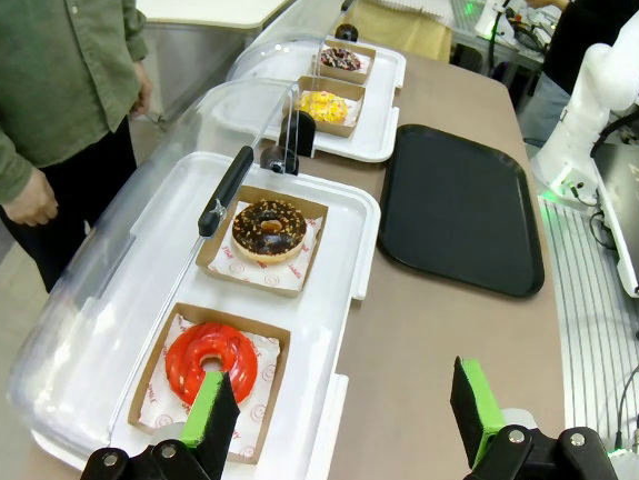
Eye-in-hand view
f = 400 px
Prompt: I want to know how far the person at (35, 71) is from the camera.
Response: About 46.5cm.

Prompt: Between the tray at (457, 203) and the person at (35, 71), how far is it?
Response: About 70.2cm.

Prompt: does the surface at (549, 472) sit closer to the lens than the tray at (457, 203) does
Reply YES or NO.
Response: YES.

